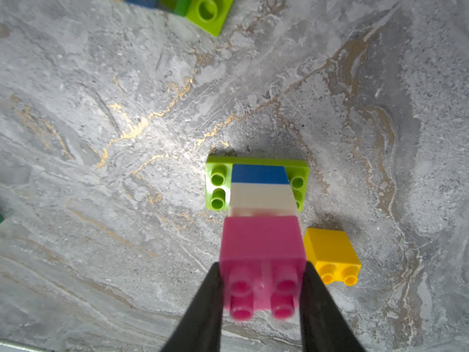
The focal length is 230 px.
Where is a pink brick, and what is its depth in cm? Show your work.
Position in the image: (261, 247)
Edge pixels: (220, 268), (304, 266)
Span in the image = sqrt((304 - 220)^2 + (268 - 266)^2) = 84 px
Physical span ≈ 3.1 cm
Depth = focal length * physical span / span in the image = 230 * 3.1 / 84 = 8.5 cm
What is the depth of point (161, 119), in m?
0.131
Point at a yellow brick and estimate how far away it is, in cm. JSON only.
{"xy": [331, 252], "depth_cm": 15.5}
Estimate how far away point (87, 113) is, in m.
0.127
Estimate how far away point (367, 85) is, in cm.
13.2
